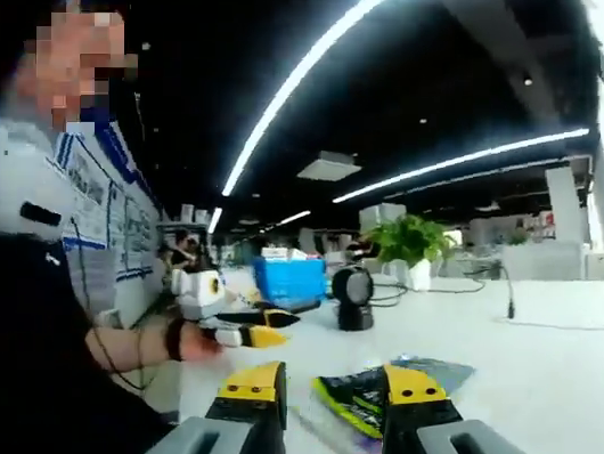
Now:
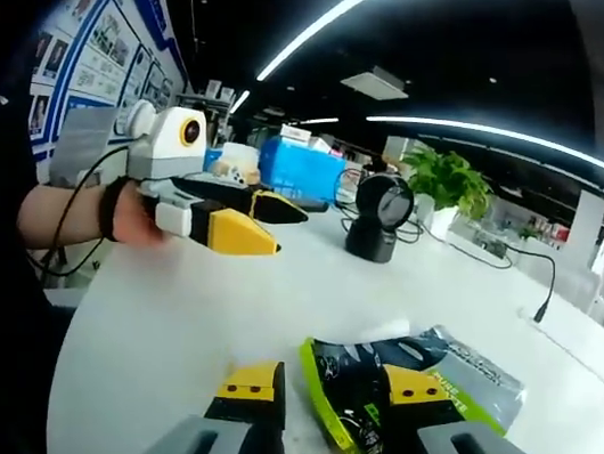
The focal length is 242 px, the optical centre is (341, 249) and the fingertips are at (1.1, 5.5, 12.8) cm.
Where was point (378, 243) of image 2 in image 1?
[361, 316]
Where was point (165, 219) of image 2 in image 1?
[224, 339]
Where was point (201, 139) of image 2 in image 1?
[221, 287]
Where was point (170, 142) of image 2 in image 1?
[207, 294]
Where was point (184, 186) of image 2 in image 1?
[224, 318]
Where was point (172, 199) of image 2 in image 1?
[224, 327]
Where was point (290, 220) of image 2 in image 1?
[292, 322]
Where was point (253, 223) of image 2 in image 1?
[271, 329]
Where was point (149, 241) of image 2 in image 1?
[206, 353]
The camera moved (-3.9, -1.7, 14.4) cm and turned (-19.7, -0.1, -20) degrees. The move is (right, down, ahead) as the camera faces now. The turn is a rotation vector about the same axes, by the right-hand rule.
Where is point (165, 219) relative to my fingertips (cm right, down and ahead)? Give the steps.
Match in image 1: (224, 339)
Lens distortion: too large to triangulate
Estimated depth ≈ 13.5 cm
Right of the camera ≈ -12.3 cm
Down from the camera ≈ -2.1 cm
Offset = (right, down, depth) − fingertips = (-12.3, -2.1, 13.5) − (1.1, 5.5, 12.8) = (-13.4, -7.6, 0.7) cm
Between the fingers? no
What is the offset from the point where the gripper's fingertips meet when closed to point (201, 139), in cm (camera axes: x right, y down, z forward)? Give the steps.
Match in image 1: (221, 287)
Lens distortion: too large to triangulate
Estimated depth ≈ 18.3 cm
Right of the camera ≈ -13.3 cm
Down from the camera ≈ -10.4 cm
Offset = (right, down, depth) − fingertips = (-13.3, -10.4, 18.3) − (1.1, 5.5, 12.8) = (-14.4, -15.9, 5.5) cm
Between the fingers? no
